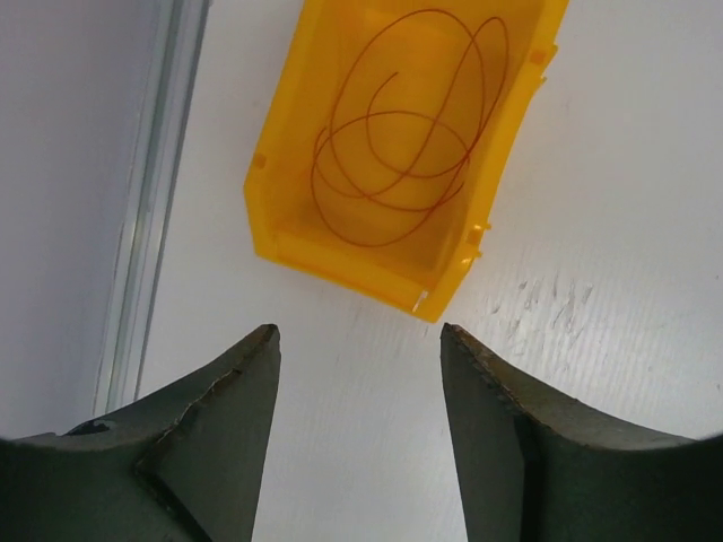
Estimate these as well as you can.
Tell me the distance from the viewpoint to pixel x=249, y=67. ~13.0 inches
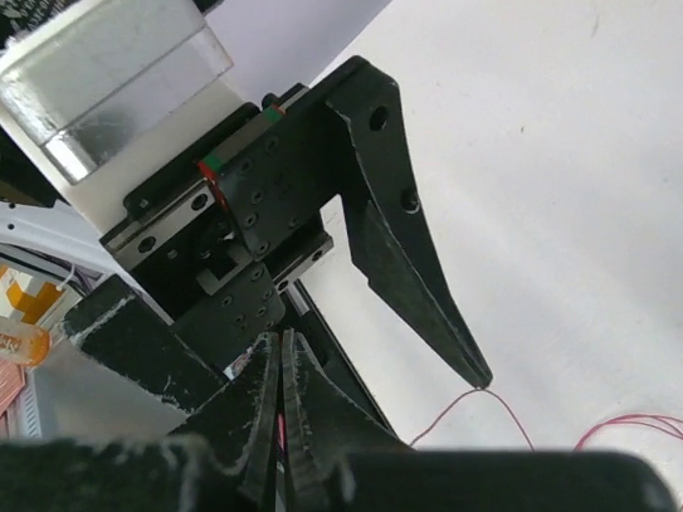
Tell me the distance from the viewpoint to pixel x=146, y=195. ~6.2 inches
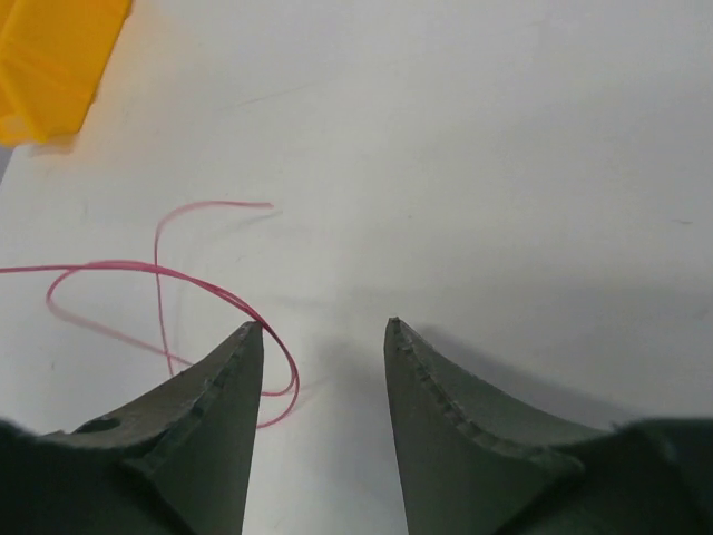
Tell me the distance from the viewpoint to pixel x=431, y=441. ~3.3 inches
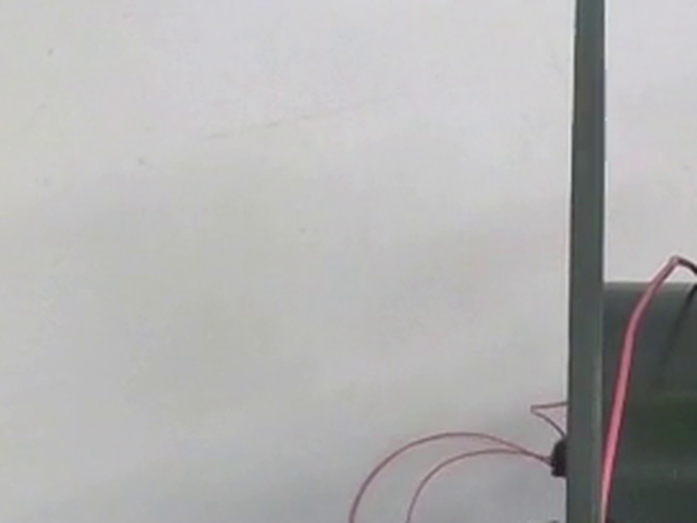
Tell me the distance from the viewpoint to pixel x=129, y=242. ~20.8 inches
